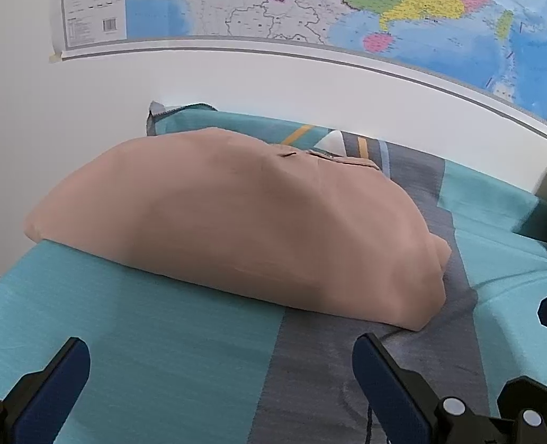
Operator: Is the surface at (73, 141) or the surface at (43, 219) the nearer one?
Robot: The surface at (43, 219).
Operator: The surface at (376, 256) or the surface at (212, 96), which one's closer?
Robot: The surface at (376, 256) is closer.
Operator: Depth reading at the surface at (467, 137)? I need it in mm. A rough figure will do.
Robot: Looks like 393mm.
Operator: How much is the distance from the surface at (2, 406) to the surface at (467, 137)? I need it in mm. A rough figure will do.
Robot: Close to 513mm.
Operator: What's the range from the camera to the surface at (2, 406)? I need it in mm. A rough figure will do.
Robot: I'd estimate 50mm.
Operator: Find the depth of the surface at (453, 410). I need it in mm. A rough figure will do.
Robot: 69mm from the camera.
